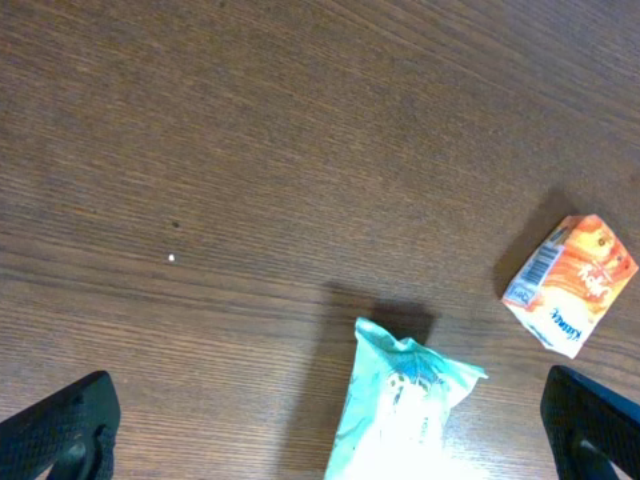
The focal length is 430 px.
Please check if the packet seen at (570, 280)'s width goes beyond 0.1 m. no
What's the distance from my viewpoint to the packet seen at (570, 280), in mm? It's roughly 257 mm from the lens.
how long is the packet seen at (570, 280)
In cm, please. Estimated 8.0 cm.
